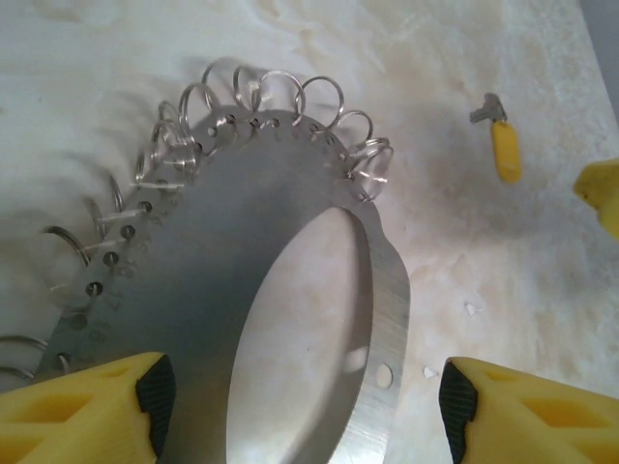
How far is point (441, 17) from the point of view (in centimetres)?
26.6

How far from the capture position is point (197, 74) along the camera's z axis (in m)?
0.142

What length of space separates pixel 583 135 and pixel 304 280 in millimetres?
407

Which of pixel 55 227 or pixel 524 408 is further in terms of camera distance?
pixel 55 227

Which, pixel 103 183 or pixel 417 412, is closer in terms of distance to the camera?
pixel 103 183

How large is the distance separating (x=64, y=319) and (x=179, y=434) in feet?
0.150

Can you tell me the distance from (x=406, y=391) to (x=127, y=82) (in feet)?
0.542

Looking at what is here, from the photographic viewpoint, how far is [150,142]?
0.411ft

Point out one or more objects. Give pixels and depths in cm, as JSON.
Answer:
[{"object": "key", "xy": [506, 150], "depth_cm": 27.1}]

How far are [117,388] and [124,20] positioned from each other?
0.396 feet

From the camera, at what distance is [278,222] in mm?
148

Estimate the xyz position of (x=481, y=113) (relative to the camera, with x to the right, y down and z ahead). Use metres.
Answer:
(0.127, -0.086, 0.268)

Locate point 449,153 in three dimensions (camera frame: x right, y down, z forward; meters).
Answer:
(0.090, -0.050, 0.233)

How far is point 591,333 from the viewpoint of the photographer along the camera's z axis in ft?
0.982

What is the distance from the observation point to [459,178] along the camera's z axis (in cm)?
23.4

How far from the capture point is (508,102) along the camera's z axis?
0.990 feet

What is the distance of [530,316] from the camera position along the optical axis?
0.247 m
